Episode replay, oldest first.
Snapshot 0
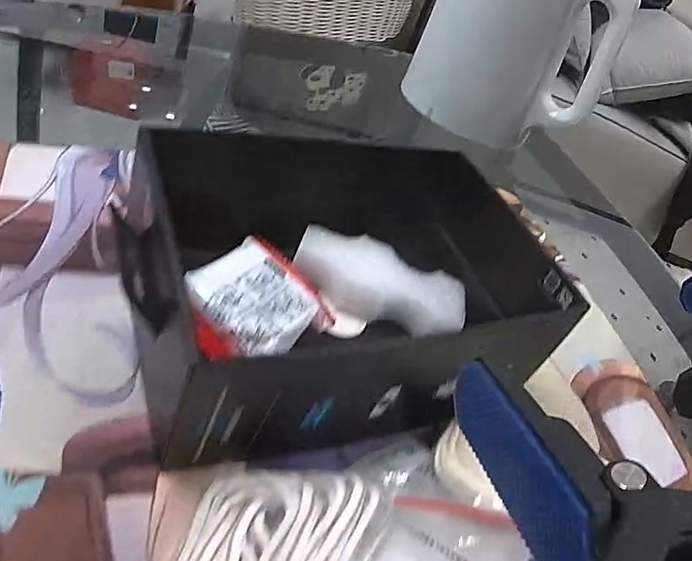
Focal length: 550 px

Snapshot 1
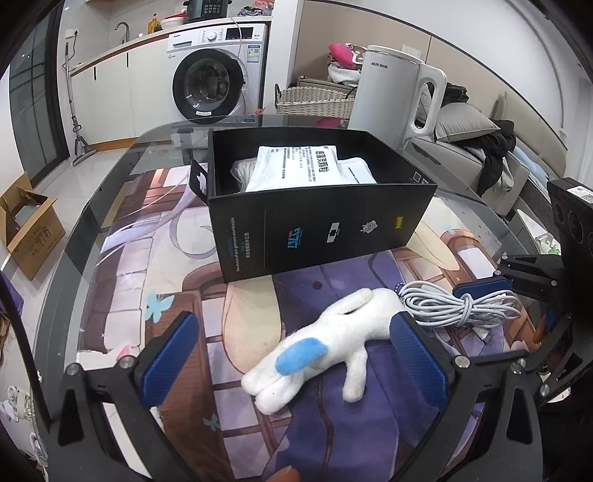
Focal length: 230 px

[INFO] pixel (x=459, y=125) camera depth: 97.3 centimeters.
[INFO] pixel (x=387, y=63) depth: 30.9 centimeters.
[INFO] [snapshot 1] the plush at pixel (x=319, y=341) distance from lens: 11.6 centimeters.
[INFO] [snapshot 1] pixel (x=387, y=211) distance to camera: 16.2 centimeters.
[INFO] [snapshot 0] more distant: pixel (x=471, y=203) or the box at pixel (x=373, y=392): Pixel (x=471, y=203).
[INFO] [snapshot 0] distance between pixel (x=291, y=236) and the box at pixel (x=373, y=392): 11.2 centimeters.
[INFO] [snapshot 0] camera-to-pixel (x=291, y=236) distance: 27.9 centimeters.
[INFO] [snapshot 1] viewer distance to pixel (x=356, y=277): 17.9 centimeters.
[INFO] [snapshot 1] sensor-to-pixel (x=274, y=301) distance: 15.6 centimeters.
